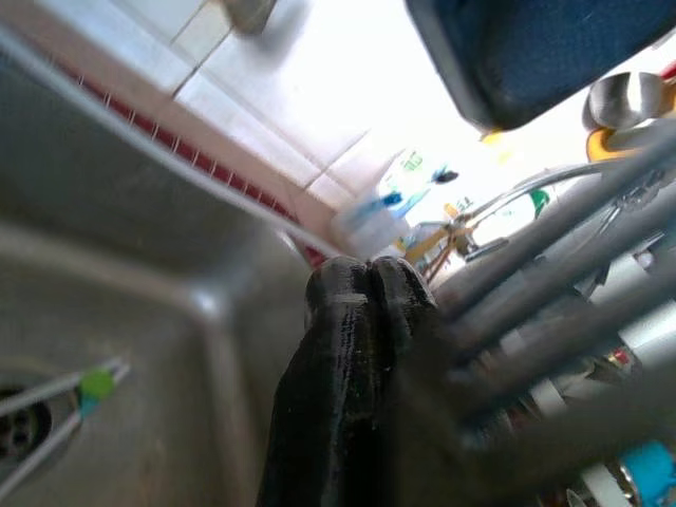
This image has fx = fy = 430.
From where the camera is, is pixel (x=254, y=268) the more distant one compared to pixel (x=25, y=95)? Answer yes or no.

Yes.

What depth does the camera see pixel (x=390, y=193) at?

46.3 centimetres.

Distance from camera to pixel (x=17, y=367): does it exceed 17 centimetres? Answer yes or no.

Yes.

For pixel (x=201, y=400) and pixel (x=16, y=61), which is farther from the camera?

Pixel (x=201, y=400).

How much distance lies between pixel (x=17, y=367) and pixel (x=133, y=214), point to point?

14.0 centimetres.

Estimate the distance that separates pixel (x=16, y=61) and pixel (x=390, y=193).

32.9 centimetres.

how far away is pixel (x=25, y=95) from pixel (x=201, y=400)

28.8 centimetres.

